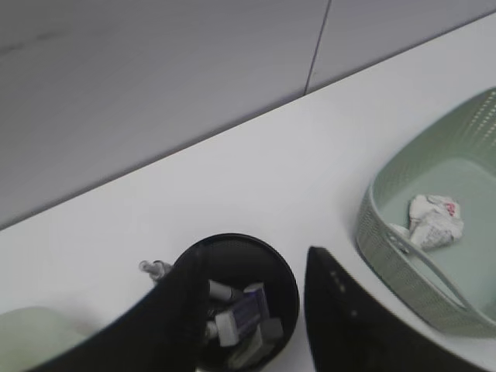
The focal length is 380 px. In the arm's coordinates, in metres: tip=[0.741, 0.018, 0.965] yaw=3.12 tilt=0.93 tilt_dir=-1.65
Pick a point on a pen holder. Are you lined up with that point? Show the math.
Pen holder: pixel (232, 298)
Where the gripper would land if lowered straight down: (237, 334)
Gap right in the image ≈ -0.003 m
Gap up in the image ≈ 0.021 m
Image right, in the arm's axes = (cos(yaw), sin(yaw)) = (cos(3.12), sin(3.12)) = (-1.000, 0.022)
Image up, in the arm's axes = (-sin(yaw), cos(yaw)) = (-0.022, -1.000)
Move = gap right · image right + gap up · image up = -0.003 · (-1.000, 0.022) + 0.021 · (-0.022, -1.000) = (0.003, -0.021) m
Goal = tip + move = (0.741, 0.018) + (0.003, -0.021) = (0.744, -0.003) m
Distance to move = √(0.003² + (-0.021)²) = 0.021 m
Lined up (within 0.02 m)? 0.021 ≥ 0.02, so no
